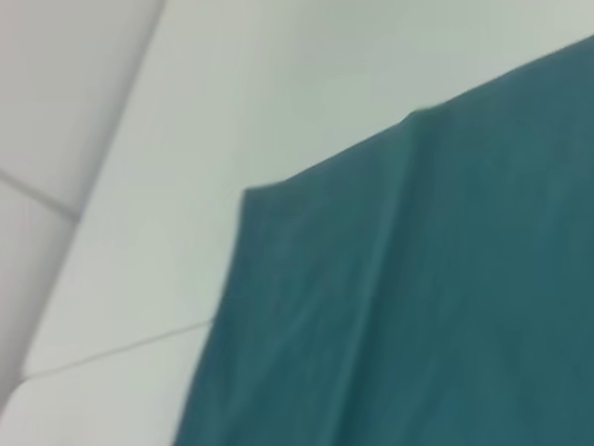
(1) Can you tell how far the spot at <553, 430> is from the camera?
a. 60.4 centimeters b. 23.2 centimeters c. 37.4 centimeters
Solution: c.
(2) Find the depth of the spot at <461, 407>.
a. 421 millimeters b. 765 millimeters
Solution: a.
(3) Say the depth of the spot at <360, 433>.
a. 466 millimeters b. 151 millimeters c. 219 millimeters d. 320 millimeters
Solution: a.
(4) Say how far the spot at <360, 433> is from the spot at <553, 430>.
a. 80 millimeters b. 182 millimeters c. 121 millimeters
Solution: c.
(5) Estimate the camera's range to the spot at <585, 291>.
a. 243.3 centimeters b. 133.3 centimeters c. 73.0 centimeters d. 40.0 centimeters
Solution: d.
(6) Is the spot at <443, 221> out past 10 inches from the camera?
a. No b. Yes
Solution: b.
